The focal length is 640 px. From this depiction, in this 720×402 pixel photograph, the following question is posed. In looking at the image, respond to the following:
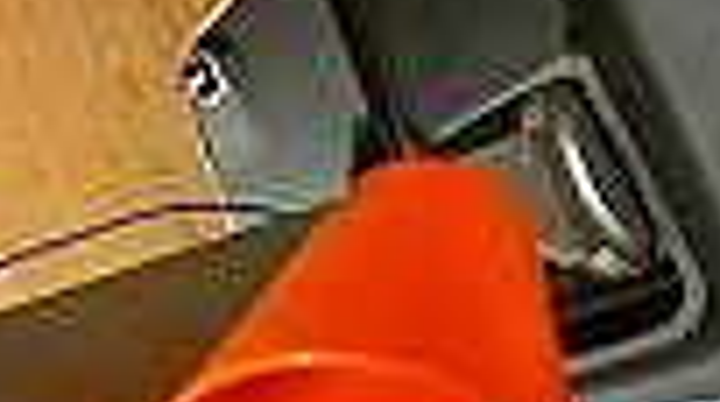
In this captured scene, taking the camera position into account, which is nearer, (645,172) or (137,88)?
(645,172)

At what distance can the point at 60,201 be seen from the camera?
1.478 m

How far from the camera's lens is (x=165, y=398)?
0.160 metres

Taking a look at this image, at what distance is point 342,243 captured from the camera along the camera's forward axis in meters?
0.128

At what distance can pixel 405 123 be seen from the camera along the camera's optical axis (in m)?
0.533

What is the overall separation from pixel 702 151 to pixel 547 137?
3.97 inches

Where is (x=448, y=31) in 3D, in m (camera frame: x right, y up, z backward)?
(0.070, 0.135, -0.496)

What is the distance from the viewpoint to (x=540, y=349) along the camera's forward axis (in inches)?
4.18

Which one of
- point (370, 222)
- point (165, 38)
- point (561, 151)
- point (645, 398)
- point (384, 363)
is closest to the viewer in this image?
point (384, 363)

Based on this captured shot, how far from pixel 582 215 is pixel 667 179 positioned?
2.81 inches

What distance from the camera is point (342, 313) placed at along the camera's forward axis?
10.1 centimetres

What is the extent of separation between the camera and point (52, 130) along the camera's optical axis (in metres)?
1.423

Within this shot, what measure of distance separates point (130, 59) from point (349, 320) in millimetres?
1197

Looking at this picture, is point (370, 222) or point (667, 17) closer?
point (370, 222)

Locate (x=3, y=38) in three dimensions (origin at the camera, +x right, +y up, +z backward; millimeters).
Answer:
(-745, 348, -1450)

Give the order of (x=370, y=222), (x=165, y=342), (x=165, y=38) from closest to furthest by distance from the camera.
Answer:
(x=370, y=222), (x=165, y=342), (x=165, y=38)

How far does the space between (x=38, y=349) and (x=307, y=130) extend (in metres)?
0.432

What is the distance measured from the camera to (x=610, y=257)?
32.8 cm

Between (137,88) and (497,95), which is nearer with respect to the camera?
(497,95)

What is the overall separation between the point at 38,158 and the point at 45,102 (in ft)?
0.471

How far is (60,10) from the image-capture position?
1.291 meters

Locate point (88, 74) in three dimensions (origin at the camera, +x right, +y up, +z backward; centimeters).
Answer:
(-51.1, 24.5, -128.8)

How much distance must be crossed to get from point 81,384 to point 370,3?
0.459 m
